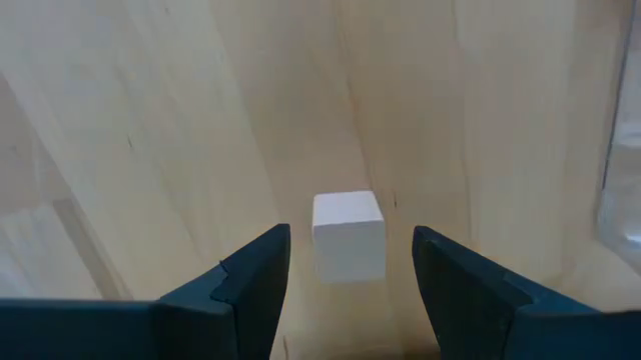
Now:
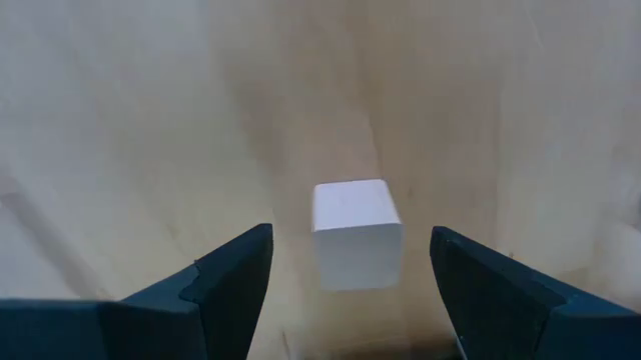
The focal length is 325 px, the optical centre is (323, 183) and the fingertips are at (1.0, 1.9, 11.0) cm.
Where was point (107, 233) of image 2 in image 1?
[137, 237]
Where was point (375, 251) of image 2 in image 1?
[364, 244]
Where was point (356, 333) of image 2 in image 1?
[353, 339]
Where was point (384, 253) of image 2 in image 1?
[371, 246]
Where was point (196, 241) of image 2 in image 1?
[212, 245]
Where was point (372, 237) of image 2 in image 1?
[361, 231]
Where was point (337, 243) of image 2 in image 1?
[331, 240]
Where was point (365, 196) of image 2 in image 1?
[355, 201]
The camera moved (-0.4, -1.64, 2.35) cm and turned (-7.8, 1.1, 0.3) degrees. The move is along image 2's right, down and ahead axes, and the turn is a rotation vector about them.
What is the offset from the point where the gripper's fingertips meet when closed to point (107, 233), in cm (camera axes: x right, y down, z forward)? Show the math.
In image 1: (137, 237)
Lens distortion: small
Without the rotation = (137, 237) rotated by (7.8, -1.1, -0.3) degrees = (131, 194)
Parallax in y = 194 - 233 = -39 px
Pixels from centre = 194 - 183 = 11 px
Depth = (focal length * move down - pixels from centre * move ahead) / parallax = (325 * (-1.64) - 11 * 2.35) / (-39) = (-533 - 25.85) / (-39) = -558.85 / (-39) = 14.3 cm
Right of the camera = (x - centre x) * depth / focal length = (107 - 323) * 14.3 / 325 = -9.5 cm
Down from the camera = (y - centre y) * depth / focal length = (233 - 183) * 14.3 / 325 = 2.2 cm
Offset = (right, down, depth) - fingertips = (-9.5, 2.2, 14.3) - (1.0, 1.9, 11.0) = (-10.5, 0.3, 3.3) cm
Between the fingers? no
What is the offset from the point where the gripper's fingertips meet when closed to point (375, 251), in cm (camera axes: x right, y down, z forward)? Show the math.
In image 1: (364, 244)
Lens distortion: small
Without the rotation = (364, 244) rotated by (7.8, -1.1, -0.3) degrees = (357, 199)
Parallax in y = 199 - 251 = -52 px
Pixels from centre = 199 - 183 = 16 px
Depth = (focal length * move down - pixels from centre * move ahead) / parallax = (325 * (-1.64) - 16 * 2.35) / (-52) = (-533 - 37.6) / (-52) = -570.6 / (-52) = 11.0 cm
Right of the camera = (x - centre x) * depth / focal length = (375 - 323) * 11.0 / 325 = 1.8 cm
Down from the camera = (y - centre y) * depth / focal length = (251 - 183) * 11.0 / 325 = 2.3 cm
Offset = (right, down, depth) - fingertips = (1.8, 2.3, 11.0) - (1.0, 1.9, 11.0) = (0.8, 0.4, 0.0) cm
Between the fingers? yes
